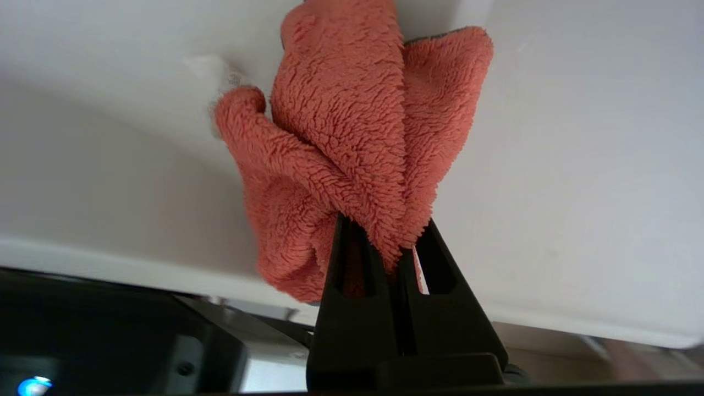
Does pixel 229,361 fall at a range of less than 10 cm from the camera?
No.

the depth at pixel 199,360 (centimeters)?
Approx. 24.0 cm.

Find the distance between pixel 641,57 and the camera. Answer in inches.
Approx. 9.0 in.

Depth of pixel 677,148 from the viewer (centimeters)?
Approx. 25.5 cm.

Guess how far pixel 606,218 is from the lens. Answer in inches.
Approx. 10.5 in.

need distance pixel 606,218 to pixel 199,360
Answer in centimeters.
Approx. 31.4 cm.

